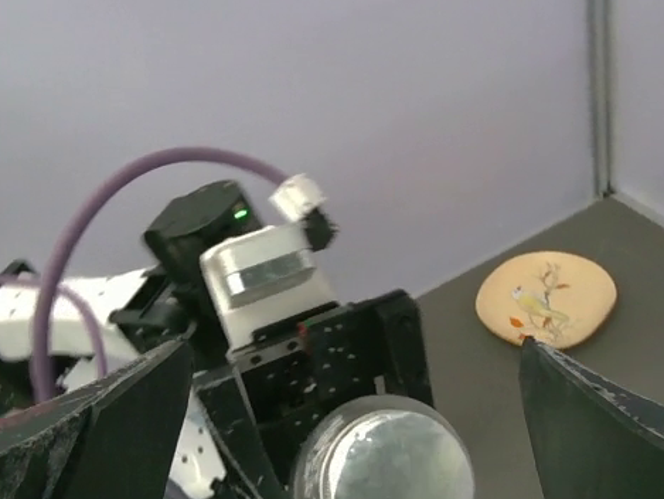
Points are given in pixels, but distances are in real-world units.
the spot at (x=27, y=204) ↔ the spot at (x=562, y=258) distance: 0.770 m
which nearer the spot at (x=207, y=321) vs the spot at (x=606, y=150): the spot at (x=207, y=321)
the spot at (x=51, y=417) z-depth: 0.093 m
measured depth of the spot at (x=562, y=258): 0.874 m
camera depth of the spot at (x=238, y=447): 0.264 m
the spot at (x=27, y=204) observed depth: 0.713 m
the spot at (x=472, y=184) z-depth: 0.922 m
